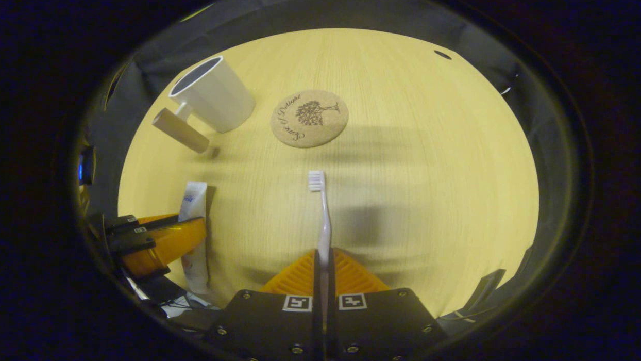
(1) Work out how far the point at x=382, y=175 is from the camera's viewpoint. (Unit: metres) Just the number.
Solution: 0.151
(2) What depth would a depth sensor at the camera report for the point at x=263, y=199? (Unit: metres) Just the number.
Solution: 0.156
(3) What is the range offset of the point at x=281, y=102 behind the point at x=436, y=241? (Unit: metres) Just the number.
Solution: 0.056
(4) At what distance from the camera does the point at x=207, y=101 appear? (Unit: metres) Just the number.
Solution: 0.121
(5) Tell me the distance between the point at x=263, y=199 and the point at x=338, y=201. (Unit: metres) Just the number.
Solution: 0.074
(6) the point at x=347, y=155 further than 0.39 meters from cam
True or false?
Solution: False
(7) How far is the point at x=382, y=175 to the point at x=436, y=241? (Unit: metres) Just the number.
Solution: 0.099
